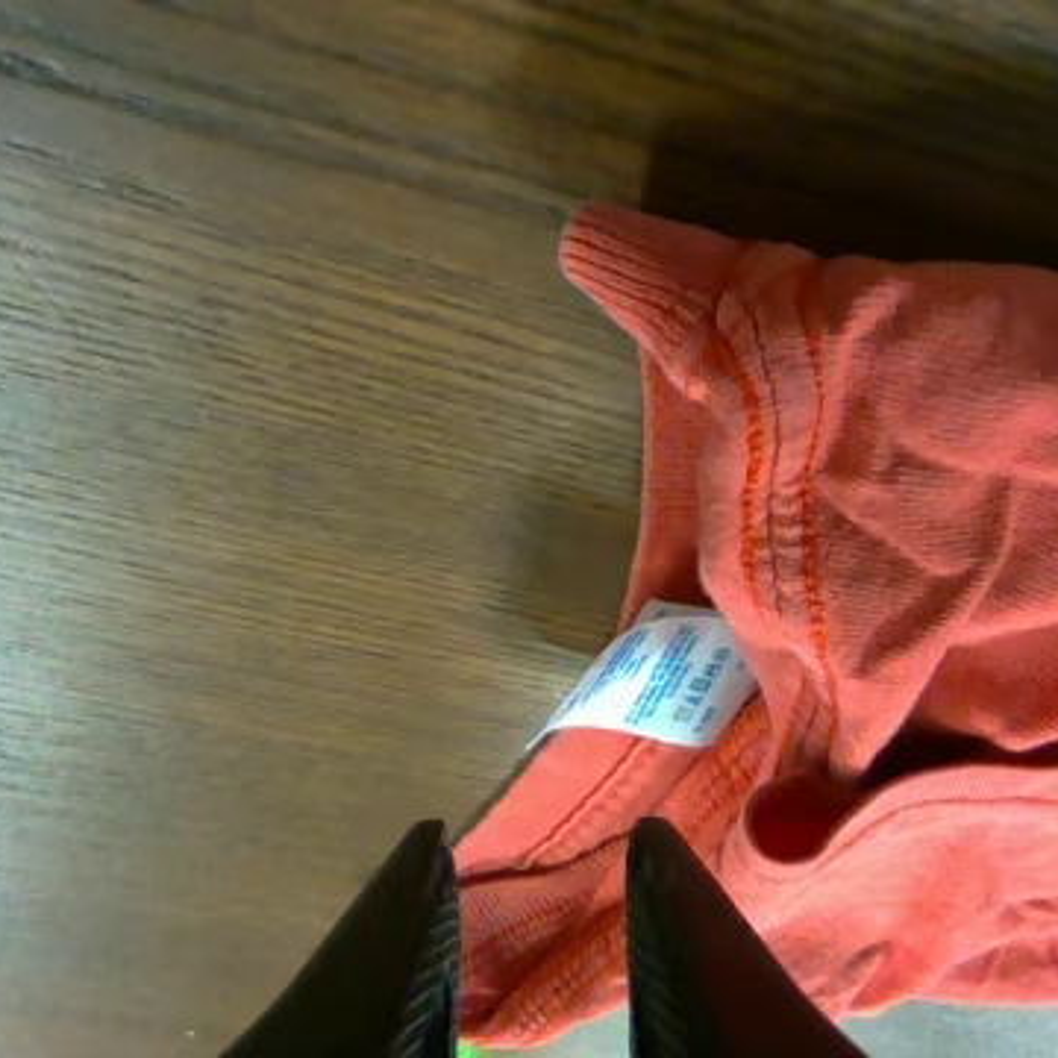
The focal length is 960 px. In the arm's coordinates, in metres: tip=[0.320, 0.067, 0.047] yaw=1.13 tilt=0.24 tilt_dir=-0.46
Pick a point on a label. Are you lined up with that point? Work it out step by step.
Label: at (650, 677)
Going straight down, the gripper lands at: (548, 515)
Offset right in the image ≈ 0.015 m
Offset up in the image ≈ -0.018 m
Image right, in the arm's axes = (cos(yaw), sin(yaw)) = (cos(1.13), sin(1.13)) = (0.427, 0.904)
Image up, in the arm's axes = (-sin(yaw), cos(yaw)) = (-0.904, 0.427)
Move = offset right × image right + offset up × image up = 0.015 × (0.427, 0.904) + (-0.018) × (-0.904, 0.427) = (0.023, 0.006) m
Target = tip + move = (0.320, 0.067) + (0.023, 0.006) = (0.343, 0.073) m
Distance to move = √(0.023² + 0.006²) = 0.024 m
Lined up (within 0.02 m)? 0.024 ≥ 0.02, so no
